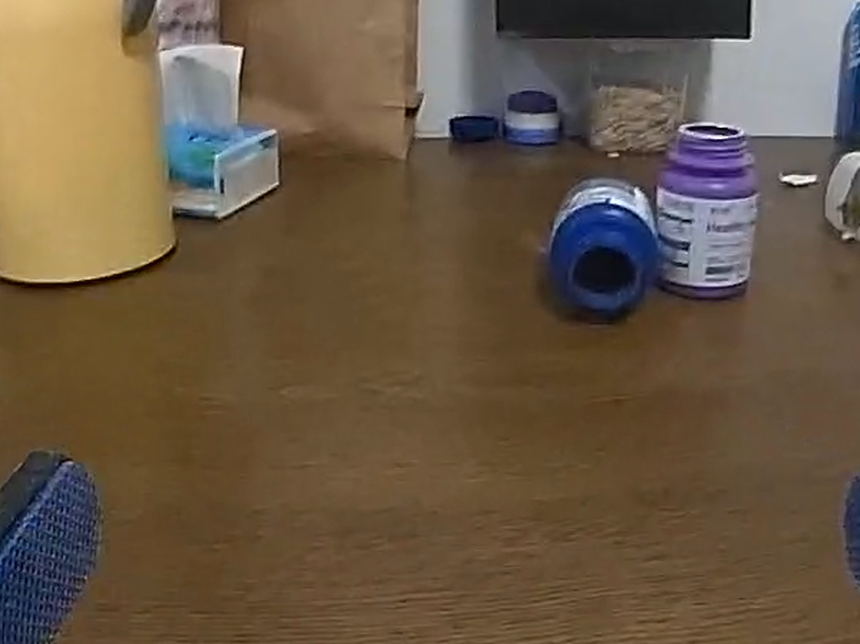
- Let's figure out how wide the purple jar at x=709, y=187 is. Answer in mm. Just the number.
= 61
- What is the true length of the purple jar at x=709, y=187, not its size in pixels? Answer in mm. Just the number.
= 104
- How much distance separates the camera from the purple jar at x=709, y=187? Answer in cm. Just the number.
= 50.6
